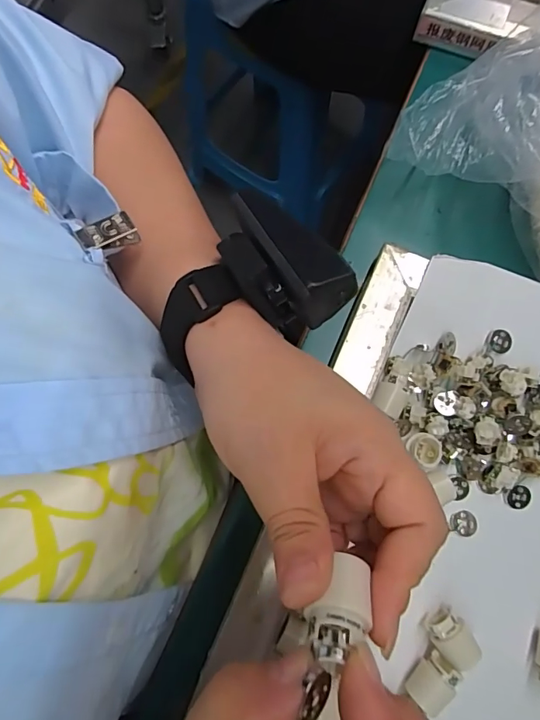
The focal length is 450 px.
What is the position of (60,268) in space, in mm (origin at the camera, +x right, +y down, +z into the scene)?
(-78, -34, 167)

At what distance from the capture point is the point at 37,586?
0.150 metres

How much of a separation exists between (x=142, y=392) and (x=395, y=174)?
0.251 m

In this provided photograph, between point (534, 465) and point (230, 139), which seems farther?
point (230, 139)

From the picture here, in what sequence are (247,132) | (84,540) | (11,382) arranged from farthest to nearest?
(247,132), (84,540), (11,382)

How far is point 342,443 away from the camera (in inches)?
6.24

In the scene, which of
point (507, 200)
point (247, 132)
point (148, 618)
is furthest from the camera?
point (247, 132)

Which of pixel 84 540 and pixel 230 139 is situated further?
pixel 230 139

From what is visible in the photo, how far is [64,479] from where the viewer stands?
153 millimetres

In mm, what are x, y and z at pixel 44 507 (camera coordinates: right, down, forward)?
(-76, 50, 151)

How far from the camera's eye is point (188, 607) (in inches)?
10.92

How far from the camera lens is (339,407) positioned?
0.529 feet

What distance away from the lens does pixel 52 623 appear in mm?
154

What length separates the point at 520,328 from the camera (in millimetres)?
282

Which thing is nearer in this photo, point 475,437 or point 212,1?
point 475,437

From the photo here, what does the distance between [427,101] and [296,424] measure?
244mm

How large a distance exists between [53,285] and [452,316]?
23.3cm

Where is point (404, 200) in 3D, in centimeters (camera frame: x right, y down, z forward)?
(10.2, -12.1, 34.0)

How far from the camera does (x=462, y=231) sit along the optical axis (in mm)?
341

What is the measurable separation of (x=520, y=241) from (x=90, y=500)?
1.048ft

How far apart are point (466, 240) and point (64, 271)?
295 mm

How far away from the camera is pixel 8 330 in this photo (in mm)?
143

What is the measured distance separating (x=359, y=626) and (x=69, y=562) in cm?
10.0
